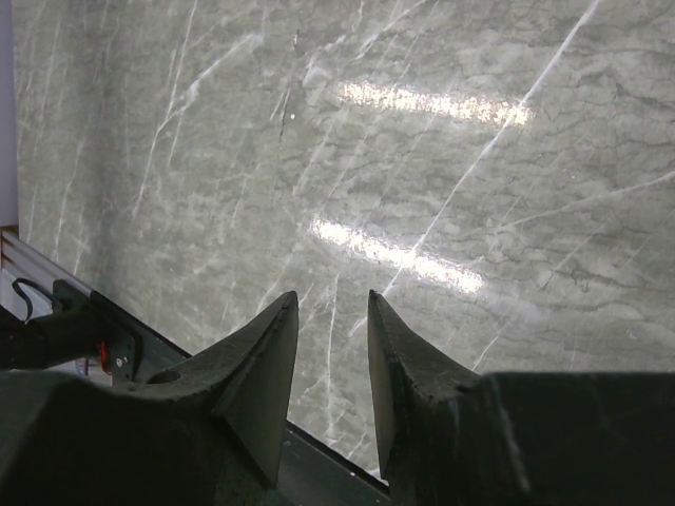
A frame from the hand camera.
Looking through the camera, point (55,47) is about 50 cm away.
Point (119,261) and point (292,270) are 27 cm apart.
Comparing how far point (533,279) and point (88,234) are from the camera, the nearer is point (533,279).
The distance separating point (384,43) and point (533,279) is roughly 18 cm.
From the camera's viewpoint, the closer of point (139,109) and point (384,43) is point (384,43).
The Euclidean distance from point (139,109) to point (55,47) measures 19 cm.
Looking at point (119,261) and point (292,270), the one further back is point (119,261).
